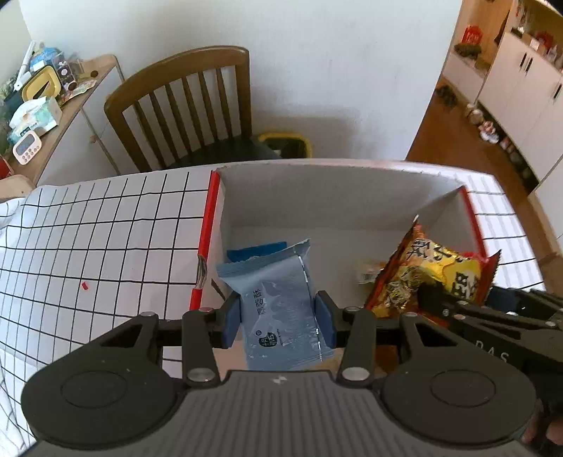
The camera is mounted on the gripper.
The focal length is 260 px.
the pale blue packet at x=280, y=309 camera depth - 5 inches.
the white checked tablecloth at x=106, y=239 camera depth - 13 inches.
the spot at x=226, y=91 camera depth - 30 inches.
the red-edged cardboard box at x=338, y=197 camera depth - 11 inches.
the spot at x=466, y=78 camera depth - 66 inches.
